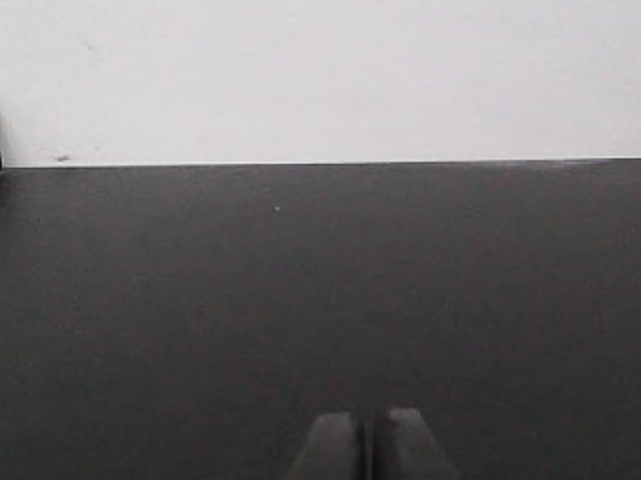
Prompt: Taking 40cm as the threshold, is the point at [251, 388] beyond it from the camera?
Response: yes

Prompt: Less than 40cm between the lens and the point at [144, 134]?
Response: no

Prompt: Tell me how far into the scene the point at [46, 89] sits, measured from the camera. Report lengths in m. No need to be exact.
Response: Around 0.89m.

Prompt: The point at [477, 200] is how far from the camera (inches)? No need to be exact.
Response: I'd estimate 30in.

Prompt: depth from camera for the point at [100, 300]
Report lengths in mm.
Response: I'd say 623mm.

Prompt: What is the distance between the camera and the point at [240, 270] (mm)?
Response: Roughly 657mm.

